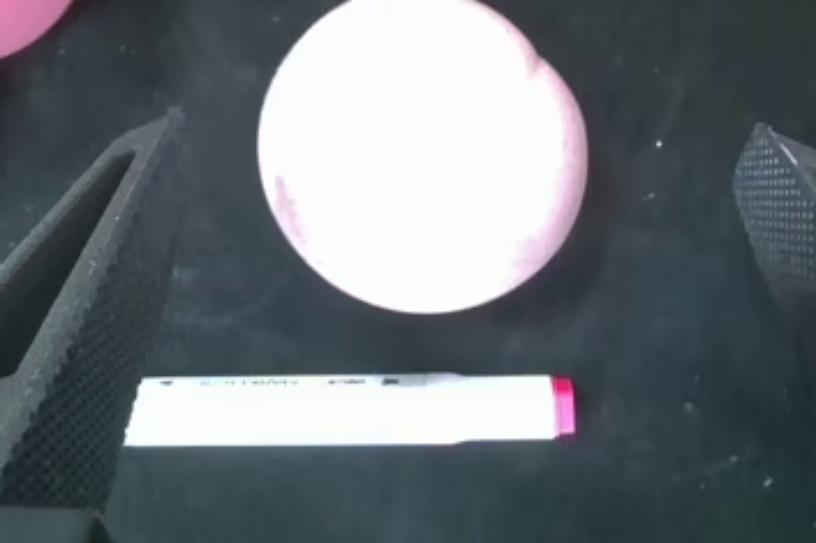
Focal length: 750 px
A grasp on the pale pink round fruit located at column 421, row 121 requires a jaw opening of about six centimetres.
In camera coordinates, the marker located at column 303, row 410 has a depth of nineteen centimetres.
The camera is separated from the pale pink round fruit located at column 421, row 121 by fourteen centimetres.
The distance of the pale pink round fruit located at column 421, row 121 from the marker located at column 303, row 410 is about nine centimetres.
